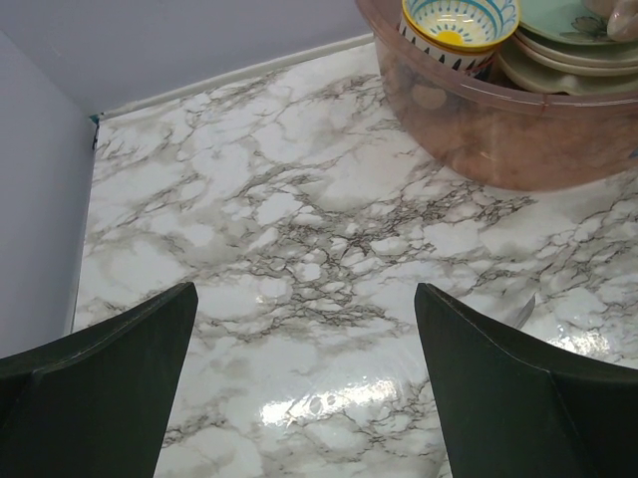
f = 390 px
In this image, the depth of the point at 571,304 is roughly 0.366 m.
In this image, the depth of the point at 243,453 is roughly 0.362 m.
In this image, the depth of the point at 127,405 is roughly 0.098 m.
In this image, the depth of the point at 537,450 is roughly 0.067 m.
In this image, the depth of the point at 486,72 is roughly 0.437 m.
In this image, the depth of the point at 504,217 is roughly 0.418 m.
